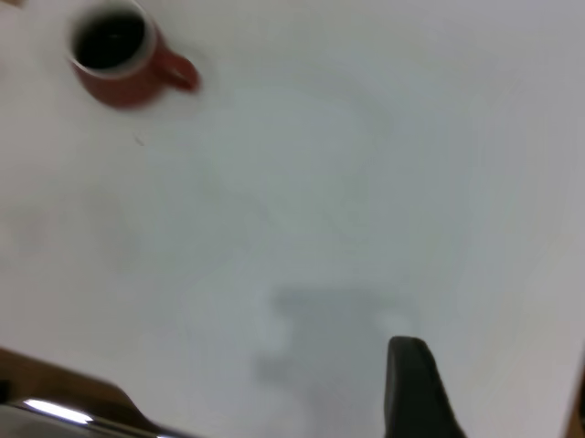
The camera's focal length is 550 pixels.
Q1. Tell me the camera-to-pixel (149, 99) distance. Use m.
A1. 0.602 m

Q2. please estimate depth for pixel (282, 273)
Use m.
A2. 0.592 m

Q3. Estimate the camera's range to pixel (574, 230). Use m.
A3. 0.624 m

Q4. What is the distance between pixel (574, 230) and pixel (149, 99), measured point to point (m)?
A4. 0.489 m

